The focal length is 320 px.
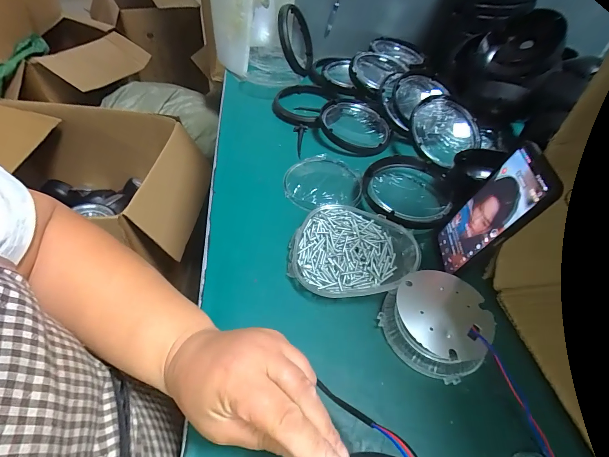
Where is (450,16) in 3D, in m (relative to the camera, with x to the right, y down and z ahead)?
(0.340, -0.494, 0.749)

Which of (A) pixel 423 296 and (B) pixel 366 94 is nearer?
(A) pixel 423 296

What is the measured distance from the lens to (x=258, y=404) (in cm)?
19.5

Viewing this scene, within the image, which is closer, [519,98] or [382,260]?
[382,260]

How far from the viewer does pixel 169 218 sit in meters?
1.169

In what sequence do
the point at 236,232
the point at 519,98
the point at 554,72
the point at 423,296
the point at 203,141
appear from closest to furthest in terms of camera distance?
the point at 423,296 → the point at 554,72 → the point at 519,98 → the point at 236,232 → the point at 203,141

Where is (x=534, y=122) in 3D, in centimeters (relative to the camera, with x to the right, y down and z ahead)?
(38.4, -17.7, 53.7)

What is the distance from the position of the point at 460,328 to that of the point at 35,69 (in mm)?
1705

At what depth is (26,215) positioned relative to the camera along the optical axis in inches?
10.04

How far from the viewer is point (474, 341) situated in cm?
31.8

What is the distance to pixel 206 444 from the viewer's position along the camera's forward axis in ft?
0.908

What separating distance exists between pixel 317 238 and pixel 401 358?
0.550 feet

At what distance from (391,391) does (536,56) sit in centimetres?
63.4

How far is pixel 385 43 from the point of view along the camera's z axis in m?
0.806

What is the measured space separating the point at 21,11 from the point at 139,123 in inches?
30.90

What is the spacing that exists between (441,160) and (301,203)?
0.907ft

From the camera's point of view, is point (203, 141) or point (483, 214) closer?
point (483, 214)

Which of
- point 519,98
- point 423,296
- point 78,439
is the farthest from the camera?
point 519,98

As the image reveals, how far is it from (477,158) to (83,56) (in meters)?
1.765

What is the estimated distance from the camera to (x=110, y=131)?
1.096 m

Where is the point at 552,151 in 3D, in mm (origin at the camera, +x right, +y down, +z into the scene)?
(241, -74, 311)

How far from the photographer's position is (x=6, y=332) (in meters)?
0.189

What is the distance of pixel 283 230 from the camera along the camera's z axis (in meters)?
0.877
